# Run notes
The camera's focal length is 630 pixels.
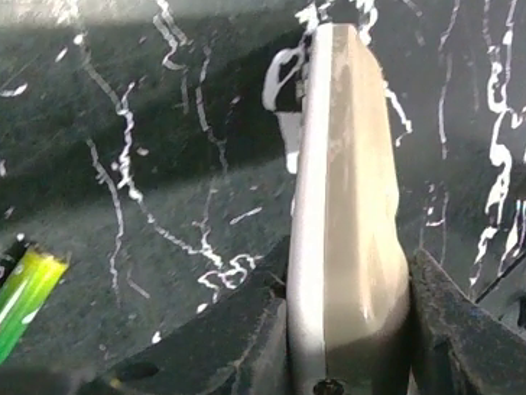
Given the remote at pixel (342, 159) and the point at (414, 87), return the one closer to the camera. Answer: the remote at pixel (342, 159)
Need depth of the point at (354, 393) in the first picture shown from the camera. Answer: 105 millimeters
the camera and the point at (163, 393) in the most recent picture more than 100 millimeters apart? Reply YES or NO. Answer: NO
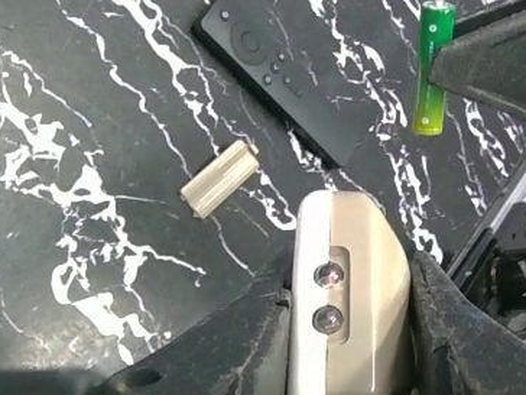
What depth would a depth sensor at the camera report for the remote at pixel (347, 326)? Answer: 101 millimeters
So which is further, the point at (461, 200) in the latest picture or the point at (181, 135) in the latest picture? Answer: the point at (461, 200) in the latest picture
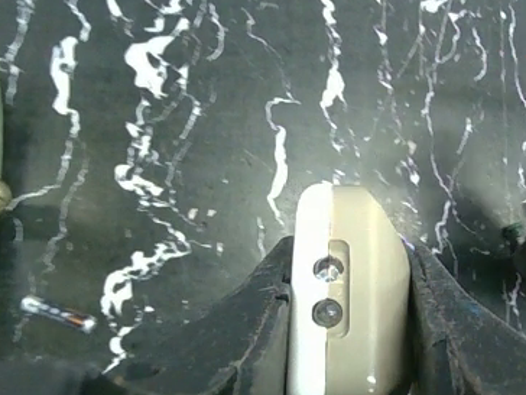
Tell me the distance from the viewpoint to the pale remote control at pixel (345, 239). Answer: 110 millimeters
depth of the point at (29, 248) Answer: 414 millimeters
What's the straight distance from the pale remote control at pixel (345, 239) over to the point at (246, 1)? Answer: 362 millimeters
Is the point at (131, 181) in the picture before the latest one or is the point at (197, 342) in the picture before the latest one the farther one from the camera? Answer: the point at (131, 181) in the picture before the latest one
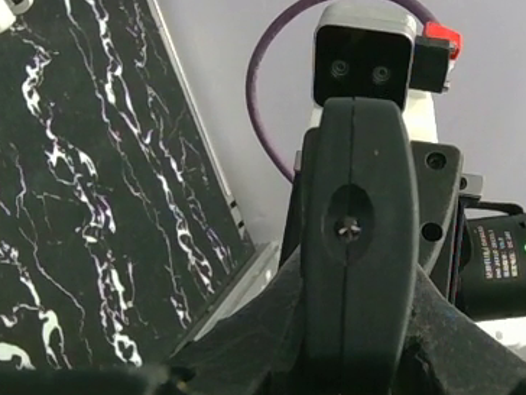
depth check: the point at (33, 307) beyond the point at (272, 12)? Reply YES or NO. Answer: NO
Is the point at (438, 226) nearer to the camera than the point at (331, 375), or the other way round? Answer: the point at (331, 375)
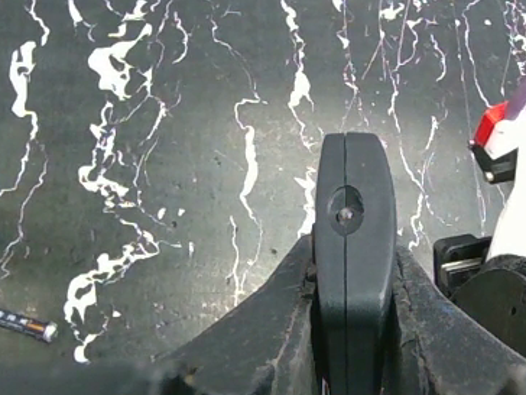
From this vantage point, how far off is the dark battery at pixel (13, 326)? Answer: 374 millimeters
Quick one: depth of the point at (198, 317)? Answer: 386 millimeters
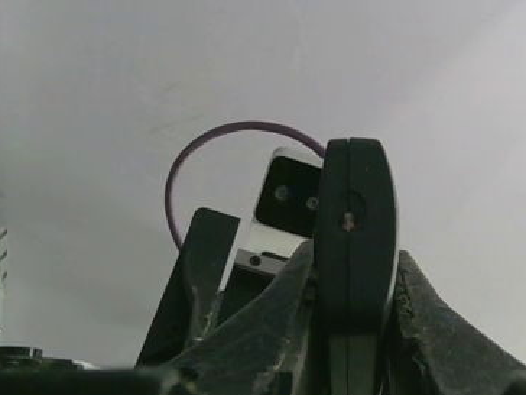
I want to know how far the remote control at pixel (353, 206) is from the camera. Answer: 105 millimeters
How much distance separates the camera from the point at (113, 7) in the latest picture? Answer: 749 millimeters
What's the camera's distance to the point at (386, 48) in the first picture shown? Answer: 232 millimeters
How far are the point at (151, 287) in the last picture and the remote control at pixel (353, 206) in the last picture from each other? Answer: 781 millimeters
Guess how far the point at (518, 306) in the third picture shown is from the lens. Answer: 412 millimeters
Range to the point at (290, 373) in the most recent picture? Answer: 76 millimeters
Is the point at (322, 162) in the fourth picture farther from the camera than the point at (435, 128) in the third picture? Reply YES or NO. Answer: NO
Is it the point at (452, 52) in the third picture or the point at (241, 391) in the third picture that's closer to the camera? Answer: the point at (241, 391) in the third picture
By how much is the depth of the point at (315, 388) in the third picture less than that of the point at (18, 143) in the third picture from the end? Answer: 420 millimeters
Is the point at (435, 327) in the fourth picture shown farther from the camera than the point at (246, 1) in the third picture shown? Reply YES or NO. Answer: NO
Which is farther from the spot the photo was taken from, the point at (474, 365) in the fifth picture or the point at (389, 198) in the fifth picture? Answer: the point at (389, 198) in the fifth picture
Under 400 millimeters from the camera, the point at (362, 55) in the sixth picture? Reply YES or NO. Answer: NO
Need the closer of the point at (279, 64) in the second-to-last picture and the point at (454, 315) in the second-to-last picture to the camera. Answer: the point at (454, 315) in the second-to-last picture
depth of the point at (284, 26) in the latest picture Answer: 751 millimeters
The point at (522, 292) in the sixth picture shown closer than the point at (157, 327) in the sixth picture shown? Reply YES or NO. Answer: NO
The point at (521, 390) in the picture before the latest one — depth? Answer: 35 millimeters
